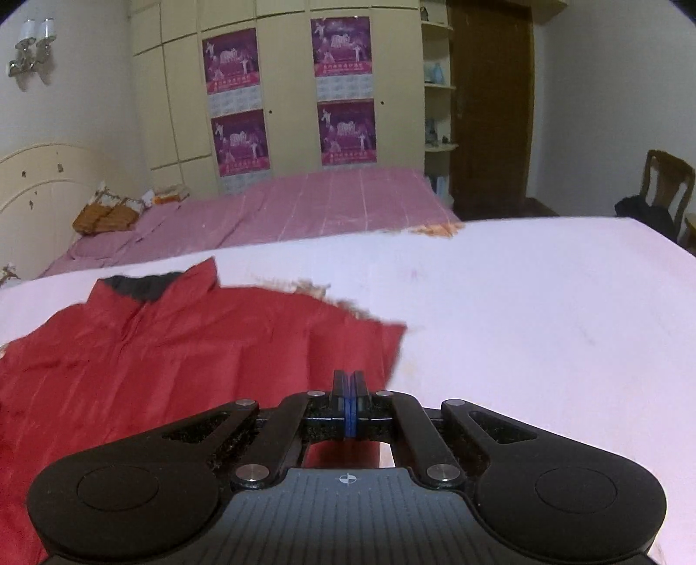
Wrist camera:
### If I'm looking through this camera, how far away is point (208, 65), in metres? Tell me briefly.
Around 1.64 m.

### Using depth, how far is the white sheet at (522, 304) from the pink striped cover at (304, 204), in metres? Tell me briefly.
Just about 1.20 m.

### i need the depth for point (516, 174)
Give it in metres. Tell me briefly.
Roughly 2.47 m.

